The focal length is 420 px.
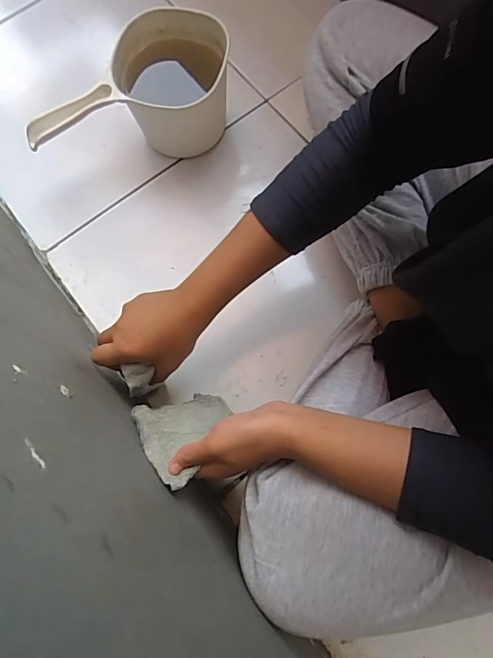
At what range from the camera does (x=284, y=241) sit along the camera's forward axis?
1.229ft

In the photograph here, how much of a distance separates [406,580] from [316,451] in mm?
124

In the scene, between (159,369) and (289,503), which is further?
(159,369)

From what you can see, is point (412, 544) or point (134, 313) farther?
point (134, 313)

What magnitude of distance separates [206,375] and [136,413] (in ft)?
0.450

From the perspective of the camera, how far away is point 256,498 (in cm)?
35.9

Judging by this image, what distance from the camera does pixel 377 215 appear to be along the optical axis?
441 millimetres

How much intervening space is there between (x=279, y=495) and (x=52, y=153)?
560mm

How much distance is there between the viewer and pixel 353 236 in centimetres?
47.5

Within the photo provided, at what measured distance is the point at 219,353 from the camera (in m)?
0.556

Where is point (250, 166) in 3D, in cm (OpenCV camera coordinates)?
(0.6, -23.5, 60.9)

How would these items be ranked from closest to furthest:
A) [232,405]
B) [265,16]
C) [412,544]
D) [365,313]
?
[412,544] → [365,313] → [232,405] → [265,16]

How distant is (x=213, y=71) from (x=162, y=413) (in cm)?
47.8

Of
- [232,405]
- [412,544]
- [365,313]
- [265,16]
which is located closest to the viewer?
[412,544]

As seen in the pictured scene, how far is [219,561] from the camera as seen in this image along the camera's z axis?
1.199 ft

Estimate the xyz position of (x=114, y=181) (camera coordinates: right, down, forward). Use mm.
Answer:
(-195, -219, 624)

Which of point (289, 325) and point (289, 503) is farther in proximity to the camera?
point (289, 325)

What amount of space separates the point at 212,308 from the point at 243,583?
0.250 metres

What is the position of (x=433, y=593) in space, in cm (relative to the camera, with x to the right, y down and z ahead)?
(14.6, 20.7, 33.1)

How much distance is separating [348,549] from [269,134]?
21.56 inches

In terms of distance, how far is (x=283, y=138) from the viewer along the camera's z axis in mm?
622

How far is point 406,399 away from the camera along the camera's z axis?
40.7 centimetres

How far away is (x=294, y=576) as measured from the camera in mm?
343
